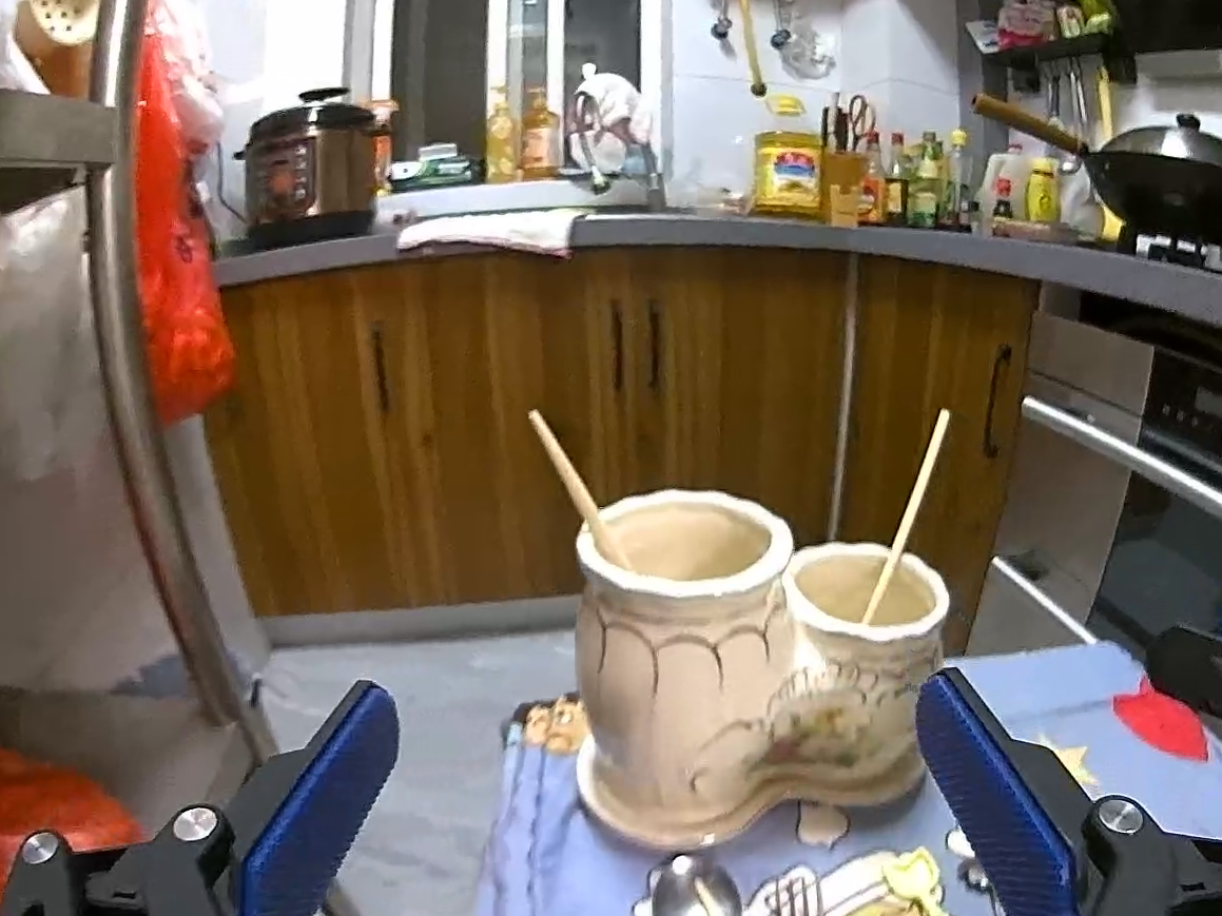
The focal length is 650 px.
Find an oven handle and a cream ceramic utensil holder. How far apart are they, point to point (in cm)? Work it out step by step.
Oven handle: pixel (1042, 412), depth ~ 63.2 cm
Cream ceramic utensil holder: pixel (685, 645), depth ~ 23.0 cm
Difference in the image plane ~ 44.4 cm
Depth difference = 63.2 - 23.0 = 40.2 cm
Straight-line distance = sqrt(difference in the image plane**2 + depth difference**2) = sqrt(44.4**2 + 40.2**2) = 59.9 cm
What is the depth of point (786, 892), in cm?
25.8
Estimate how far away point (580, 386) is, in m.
1.10
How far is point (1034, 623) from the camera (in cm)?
69.2
